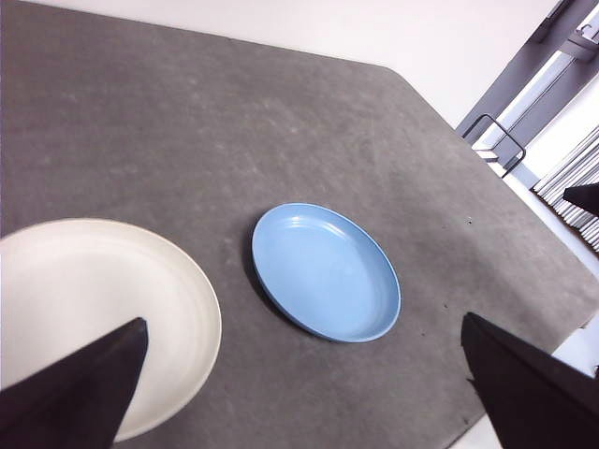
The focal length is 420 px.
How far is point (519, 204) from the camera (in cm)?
97.7
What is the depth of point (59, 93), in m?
0.53
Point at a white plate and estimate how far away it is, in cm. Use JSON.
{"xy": [94, 310], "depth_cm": 37.1}
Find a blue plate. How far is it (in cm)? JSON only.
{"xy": [325, 271], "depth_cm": 52.8}
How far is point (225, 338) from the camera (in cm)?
41.0
